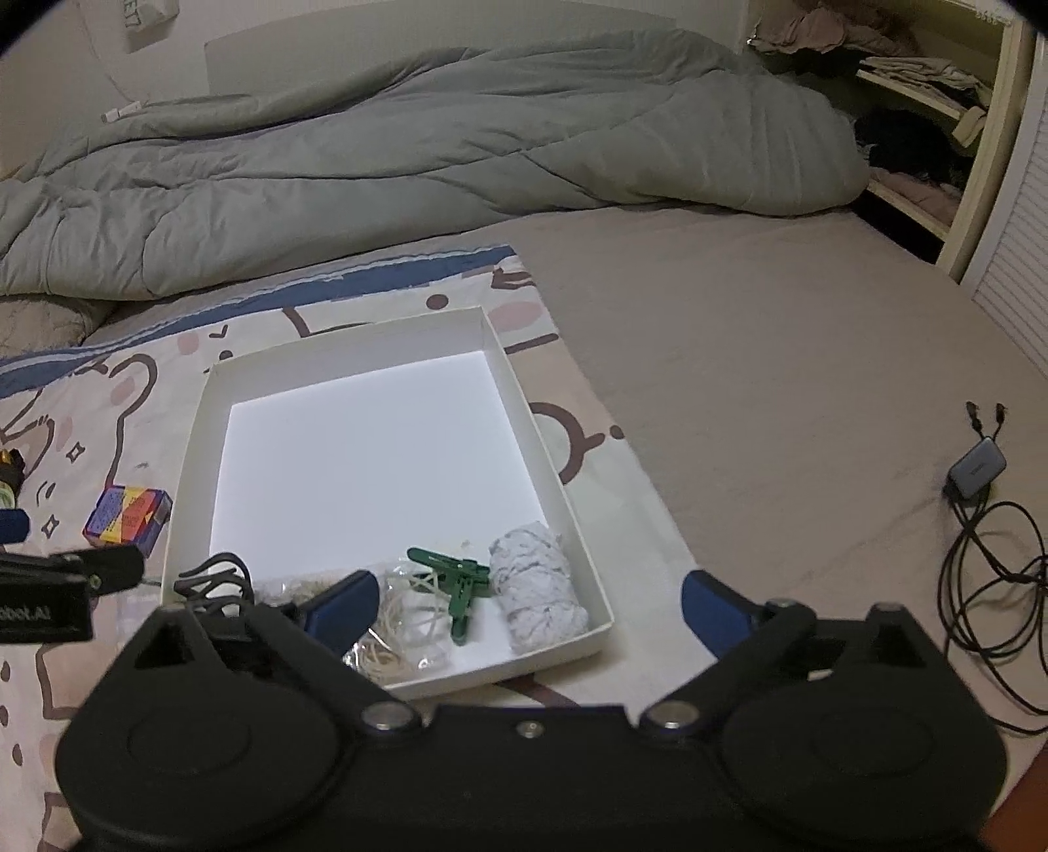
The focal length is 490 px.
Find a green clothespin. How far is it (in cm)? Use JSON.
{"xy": [459, 584], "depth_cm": 29.1}
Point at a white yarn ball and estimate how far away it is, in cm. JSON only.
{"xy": [538, 590], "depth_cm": 26.7}
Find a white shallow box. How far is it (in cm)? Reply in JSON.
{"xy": [197, 433], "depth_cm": 34.2}
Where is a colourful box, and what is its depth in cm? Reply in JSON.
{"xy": [125, 515], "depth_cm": 31.2}
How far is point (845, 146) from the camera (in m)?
0.722
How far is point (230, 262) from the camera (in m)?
0.574
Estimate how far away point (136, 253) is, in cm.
50.9
